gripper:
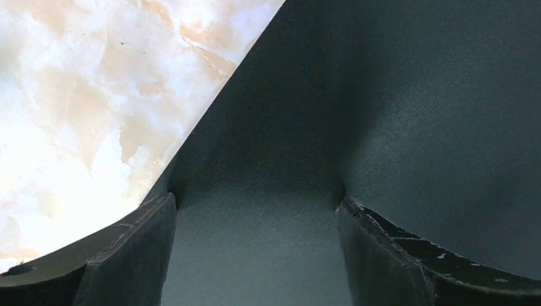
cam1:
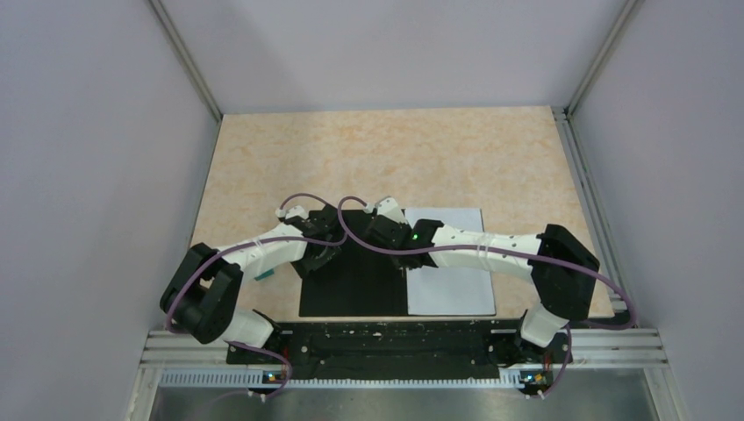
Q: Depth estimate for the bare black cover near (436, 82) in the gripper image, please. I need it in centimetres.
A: 13.7
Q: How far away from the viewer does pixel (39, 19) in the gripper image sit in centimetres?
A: 12.2
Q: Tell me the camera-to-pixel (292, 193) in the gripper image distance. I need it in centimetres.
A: 15.3
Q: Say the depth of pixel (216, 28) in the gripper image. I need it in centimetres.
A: 12.6
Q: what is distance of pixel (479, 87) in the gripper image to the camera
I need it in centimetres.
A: 13.8
